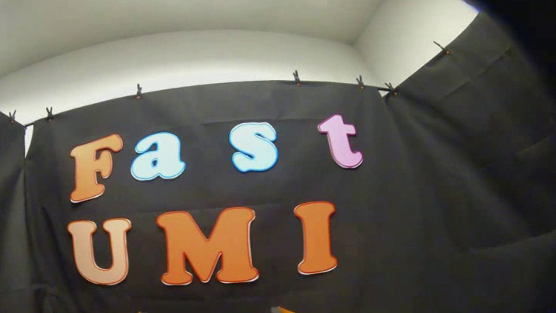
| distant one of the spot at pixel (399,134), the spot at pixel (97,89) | spot at pixel (97,89) |
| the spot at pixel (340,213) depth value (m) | 1.01 |
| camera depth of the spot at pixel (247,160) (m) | 1.04 |
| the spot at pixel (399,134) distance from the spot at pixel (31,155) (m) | 1.98 |
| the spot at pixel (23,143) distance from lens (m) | 0.79 |
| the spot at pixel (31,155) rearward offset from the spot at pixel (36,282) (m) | 0.29 |
